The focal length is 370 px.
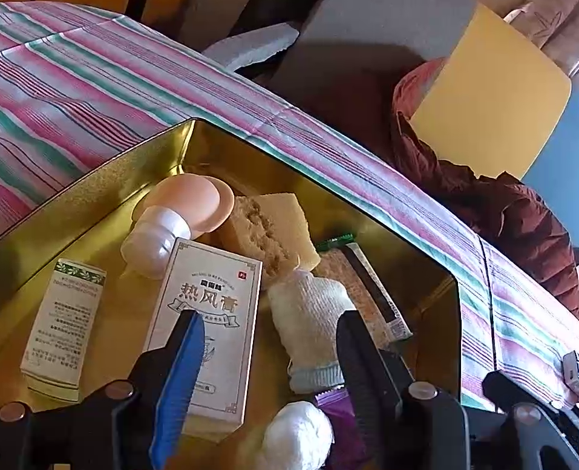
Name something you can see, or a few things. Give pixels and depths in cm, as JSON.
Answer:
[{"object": "white bottle", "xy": [153, 248], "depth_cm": 21.7}, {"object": "small box", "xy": [63, 330], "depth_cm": 15.4}, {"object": "sponge", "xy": [271, 227], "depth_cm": 26.3}, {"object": "white wad", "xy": [287, 460], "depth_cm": 15.5}, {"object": "pink puff", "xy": [192, 194], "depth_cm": 24.5}]

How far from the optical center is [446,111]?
0.906m

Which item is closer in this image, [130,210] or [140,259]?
[140,259]

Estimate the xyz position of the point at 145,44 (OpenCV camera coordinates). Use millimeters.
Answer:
(-210, -280, 466)

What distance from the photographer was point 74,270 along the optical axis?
0.179 metres

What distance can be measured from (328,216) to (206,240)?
116 mm

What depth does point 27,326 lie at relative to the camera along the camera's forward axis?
17.5cm

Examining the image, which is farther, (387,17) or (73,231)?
(387,17)

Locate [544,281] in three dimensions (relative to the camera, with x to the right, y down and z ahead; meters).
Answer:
(0.547, 0.105, 0.658)

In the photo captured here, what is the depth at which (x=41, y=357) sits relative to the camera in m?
0.139

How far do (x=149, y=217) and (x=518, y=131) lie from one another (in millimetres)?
1024

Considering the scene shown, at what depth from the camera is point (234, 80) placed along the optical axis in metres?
0.493

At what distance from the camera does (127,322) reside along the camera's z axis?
0.693 ft

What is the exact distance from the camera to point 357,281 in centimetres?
27.6

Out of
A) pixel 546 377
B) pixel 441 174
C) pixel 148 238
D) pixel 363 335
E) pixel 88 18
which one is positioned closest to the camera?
pixel 363 335

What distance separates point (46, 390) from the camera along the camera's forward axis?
0.144 metres

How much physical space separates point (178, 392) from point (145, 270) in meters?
0.151
